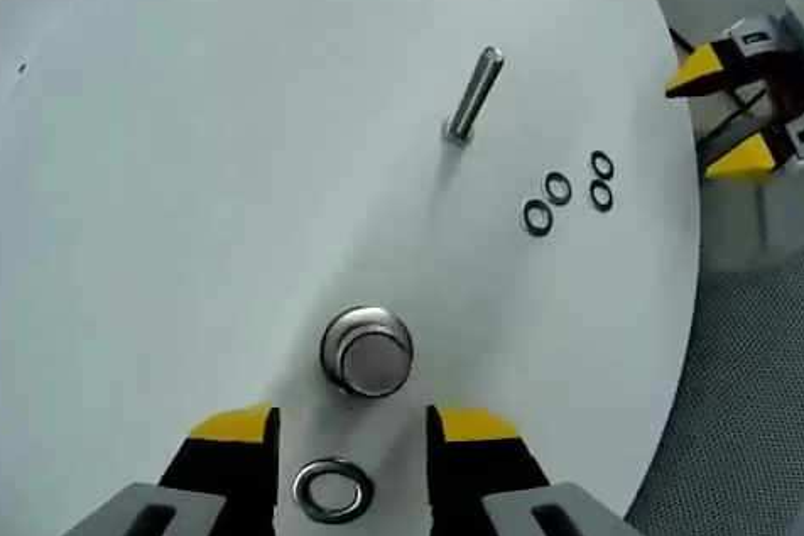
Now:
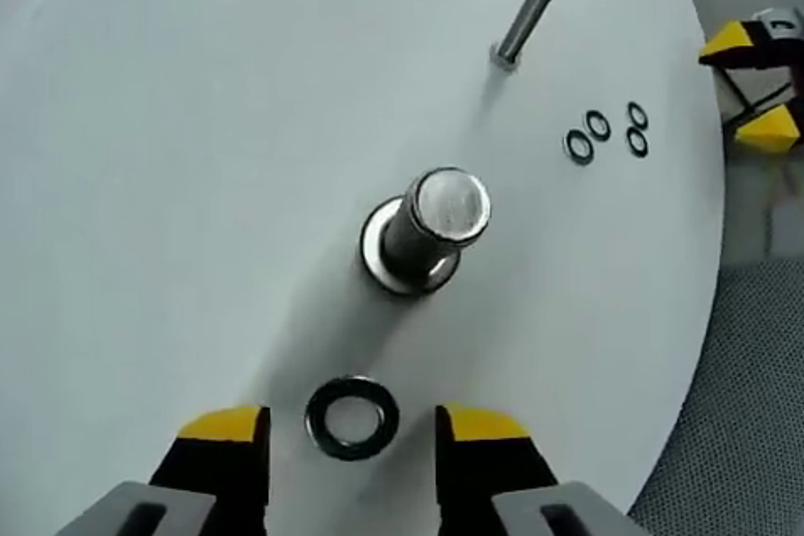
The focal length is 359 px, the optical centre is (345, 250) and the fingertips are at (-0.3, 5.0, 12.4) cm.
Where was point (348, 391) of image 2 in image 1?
[329, 470]
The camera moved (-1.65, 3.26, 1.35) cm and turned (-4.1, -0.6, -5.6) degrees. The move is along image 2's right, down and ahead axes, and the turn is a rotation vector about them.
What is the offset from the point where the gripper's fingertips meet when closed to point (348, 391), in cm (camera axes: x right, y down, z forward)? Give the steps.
Match in image 1: (329, 470)
Lens distortion: too large to triangulate
Depth ≈ 13.2 cm
Right of the camera ≈ 0.1 cm
Down from the camera ≈ 5.5 cm
Offset = (right, down, depth) - fingertips = (0.1, 5.5, 13.2) - (-0.3, 5.0, 12.4) = (0.4, 0.5, 0.8) cm
Would the fingertips close on that exact spot? maybe
